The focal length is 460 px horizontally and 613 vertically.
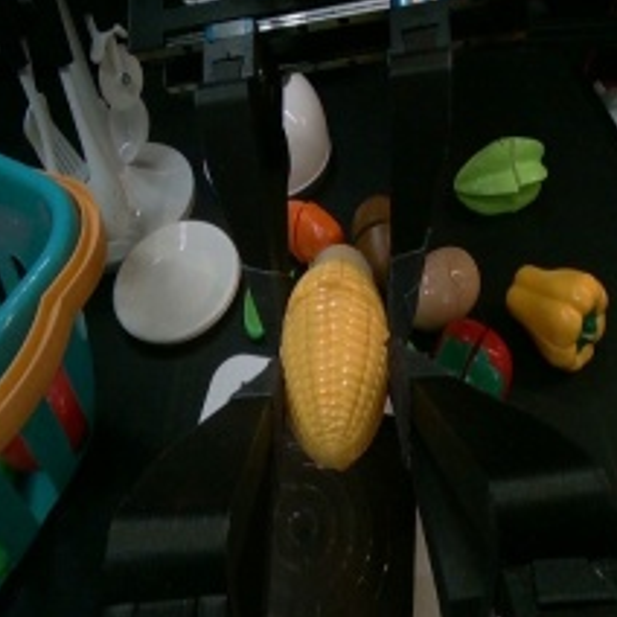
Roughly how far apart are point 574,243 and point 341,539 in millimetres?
266

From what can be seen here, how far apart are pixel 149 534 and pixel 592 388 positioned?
301 millimetres

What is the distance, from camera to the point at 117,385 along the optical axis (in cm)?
32.2

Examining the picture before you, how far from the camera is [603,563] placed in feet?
0.230

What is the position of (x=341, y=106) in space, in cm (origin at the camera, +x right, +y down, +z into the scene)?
(3.6, -16.3, 48.6)

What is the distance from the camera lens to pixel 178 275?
0.363 meters

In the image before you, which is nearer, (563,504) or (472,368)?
(563,504)

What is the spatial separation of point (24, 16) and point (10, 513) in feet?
0.749

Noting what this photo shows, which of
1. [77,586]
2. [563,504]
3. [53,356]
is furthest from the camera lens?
[77,586]

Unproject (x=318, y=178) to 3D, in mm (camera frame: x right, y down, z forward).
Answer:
(9, -88, 412)

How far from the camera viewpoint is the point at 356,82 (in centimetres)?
50.8

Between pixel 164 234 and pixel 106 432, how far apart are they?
0.132 metres

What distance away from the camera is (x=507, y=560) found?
0.071m

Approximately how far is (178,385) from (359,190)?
0.666 feet

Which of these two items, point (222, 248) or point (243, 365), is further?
point (222, 248)

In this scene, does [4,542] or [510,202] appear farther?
[510,202]

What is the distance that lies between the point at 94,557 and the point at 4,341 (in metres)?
0.120

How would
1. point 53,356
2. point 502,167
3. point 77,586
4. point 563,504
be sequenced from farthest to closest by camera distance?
point 502,167 > point 77,586 > point 53,356 > point 563,504

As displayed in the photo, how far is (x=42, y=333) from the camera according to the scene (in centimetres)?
19.3

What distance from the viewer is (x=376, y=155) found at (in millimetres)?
436

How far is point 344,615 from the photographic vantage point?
0.699ft

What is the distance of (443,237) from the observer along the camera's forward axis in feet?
1.222

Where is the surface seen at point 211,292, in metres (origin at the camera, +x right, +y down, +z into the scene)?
(-0.074, -0.009, 0.351)
